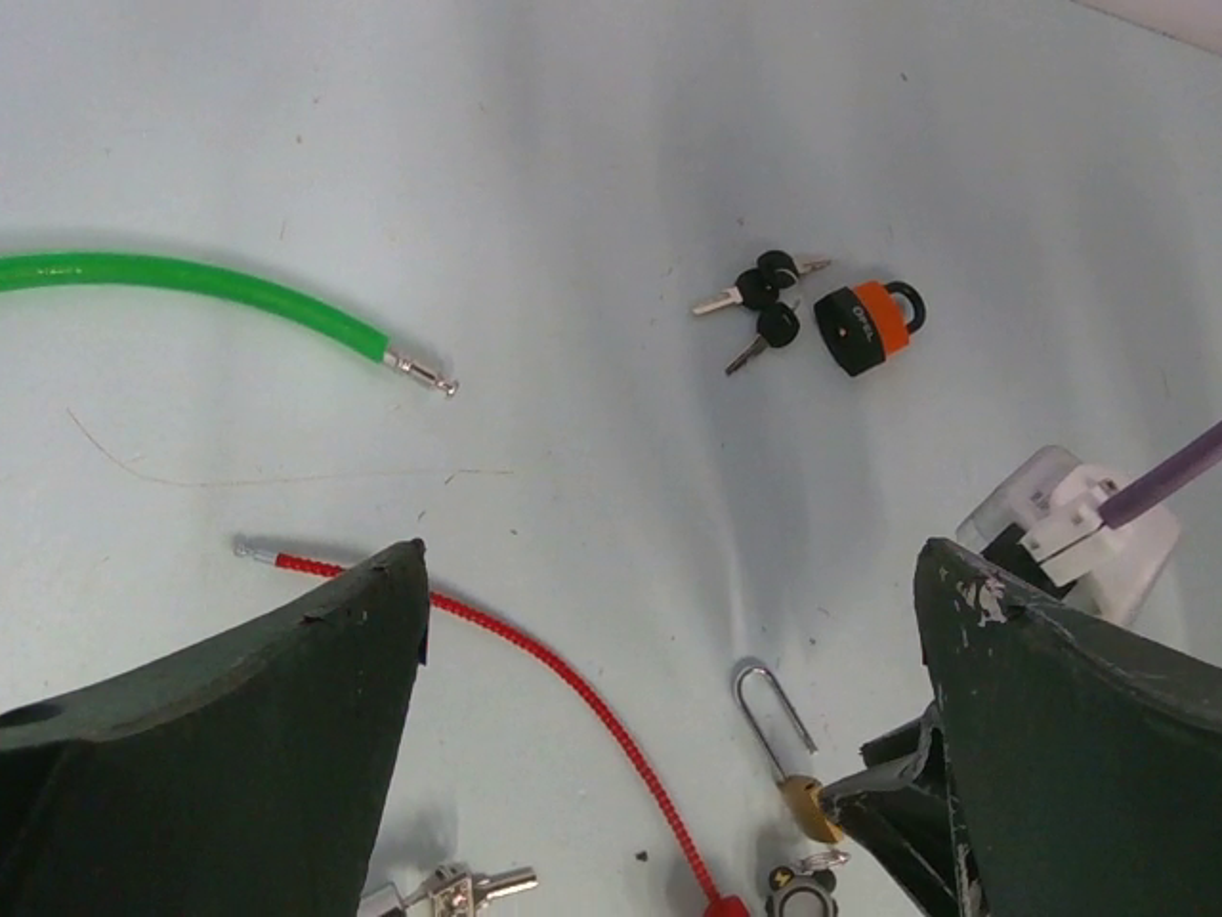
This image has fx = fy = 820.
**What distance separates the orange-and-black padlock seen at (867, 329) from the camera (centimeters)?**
43.6 centimeters

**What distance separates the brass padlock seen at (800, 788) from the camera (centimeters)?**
36.4 centimeters

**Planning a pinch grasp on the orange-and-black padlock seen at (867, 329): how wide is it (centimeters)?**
4.1 centimeters

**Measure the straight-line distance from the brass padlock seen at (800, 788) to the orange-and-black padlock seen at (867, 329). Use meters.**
0.231 meters

